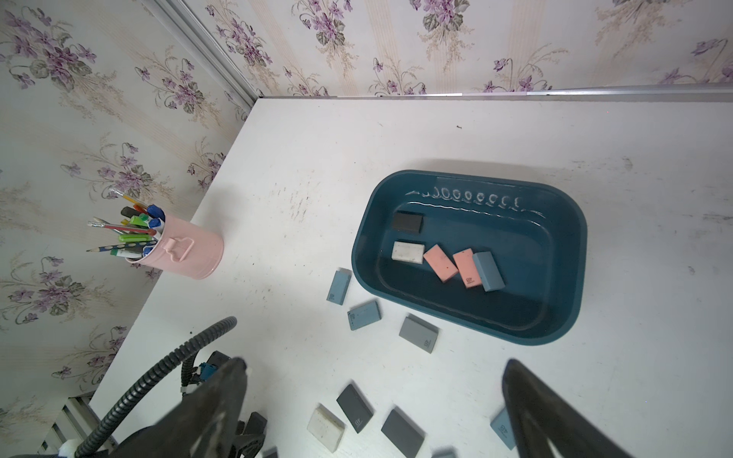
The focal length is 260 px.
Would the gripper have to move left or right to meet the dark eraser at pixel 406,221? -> right
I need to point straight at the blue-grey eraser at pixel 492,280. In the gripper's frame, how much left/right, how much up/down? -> 14.7 cm to the right, 10.4 cm down
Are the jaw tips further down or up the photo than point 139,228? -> down
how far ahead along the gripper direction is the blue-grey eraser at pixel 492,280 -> roughly 19.0 cm
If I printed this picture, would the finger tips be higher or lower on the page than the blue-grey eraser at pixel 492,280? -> lower
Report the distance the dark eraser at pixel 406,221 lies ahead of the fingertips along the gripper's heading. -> roughly 28.7 cm
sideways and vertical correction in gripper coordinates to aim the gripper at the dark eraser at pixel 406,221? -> 5.3 cm to the right, 7.7 cm down
